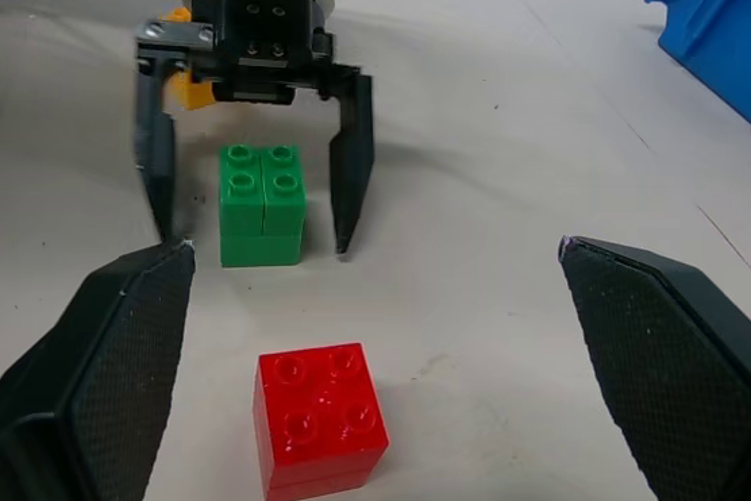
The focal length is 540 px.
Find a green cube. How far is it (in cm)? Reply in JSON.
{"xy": [278, 162], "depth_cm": 20.5}
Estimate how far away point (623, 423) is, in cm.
8.1
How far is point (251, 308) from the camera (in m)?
0.207
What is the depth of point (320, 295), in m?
0.216
